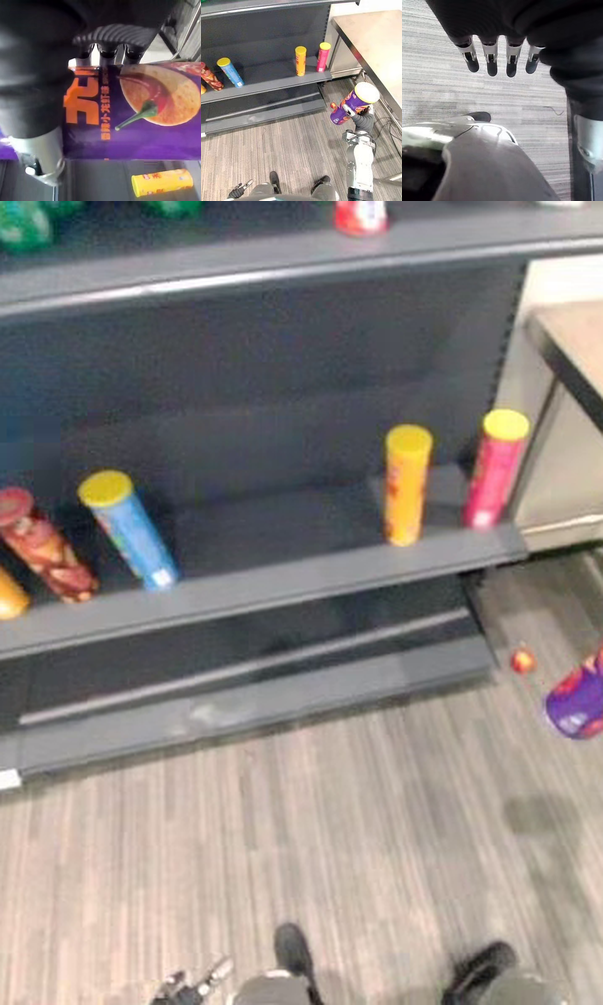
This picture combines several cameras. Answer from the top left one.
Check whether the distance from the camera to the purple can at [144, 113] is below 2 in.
Nope.
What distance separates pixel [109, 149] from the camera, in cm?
About 8.4 cm.
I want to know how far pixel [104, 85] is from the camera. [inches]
About 3.5 in.
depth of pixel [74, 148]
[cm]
About 8.0 cm.
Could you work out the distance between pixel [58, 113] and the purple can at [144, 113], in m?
About 0.054 m.
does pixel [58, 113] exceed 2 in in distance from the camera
Yep.
